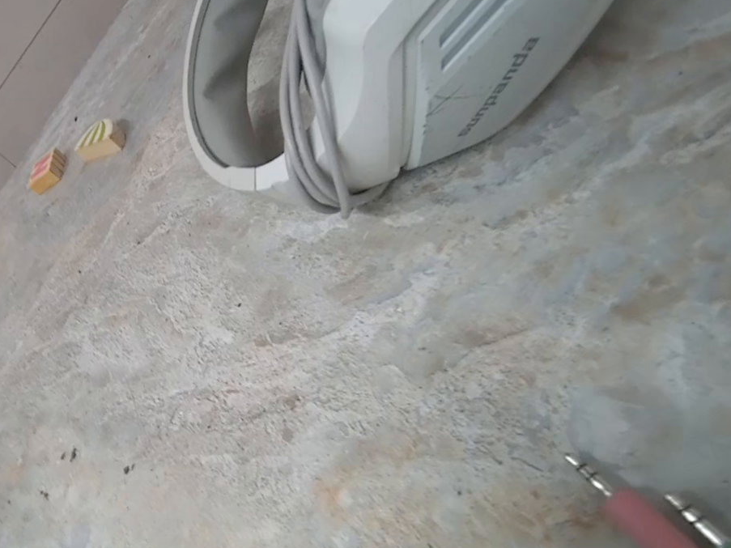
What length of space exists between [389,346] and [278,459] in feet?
0.196

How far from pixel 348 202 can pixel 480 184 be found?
0.053 metres

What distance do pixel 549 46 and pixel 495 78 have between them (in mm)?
18

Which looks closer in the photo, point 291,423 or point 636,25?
point 291,423

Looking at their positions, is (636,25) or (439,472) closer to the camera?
(439,472)

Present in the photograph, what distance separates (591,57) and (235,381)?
0.607 ft

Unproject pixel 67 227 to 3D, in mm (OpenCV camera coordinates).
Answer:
(-232, -36, 386)

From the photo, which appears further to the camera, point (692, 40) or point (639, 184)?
point (692, 40)

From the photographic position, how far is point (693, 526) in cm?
16.2

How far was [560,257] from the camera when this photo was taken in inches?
8.39

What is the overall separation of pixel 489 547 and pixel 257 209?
18.6 centimetres

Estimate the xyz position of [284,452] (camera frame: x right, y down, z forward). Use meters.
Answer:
(-0.032, 0.067, 0.213)

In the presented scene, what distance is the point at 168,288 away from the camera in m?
0.293

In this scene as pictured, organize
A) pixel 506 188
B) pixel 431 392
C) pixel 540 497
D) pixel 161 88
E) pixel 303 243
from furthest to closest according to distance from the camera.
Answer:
1. pixel 161 88
2. pixel 303 243
3. pixel 506 188
4. pixel 431 392
5. pixel 540 497

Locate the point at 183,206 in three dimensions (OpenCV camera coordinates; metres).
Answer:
(-0.114, -0.040, 0.328)

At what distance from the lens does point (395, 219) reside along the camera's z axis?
250 mm

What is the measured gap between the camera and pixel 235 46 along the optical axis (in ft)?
0.989

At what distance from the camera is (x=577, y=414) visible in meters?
0.185

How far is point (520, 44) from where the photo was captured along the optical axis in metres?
0.197

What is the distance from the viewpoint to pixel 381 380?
214 millimetres

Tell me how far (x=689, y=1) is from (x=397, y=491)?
7.61 inches

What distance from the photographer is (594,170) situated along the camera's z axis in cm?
22.5

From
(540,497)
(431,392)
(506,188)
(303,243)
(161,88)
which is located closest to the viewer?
(540,497)
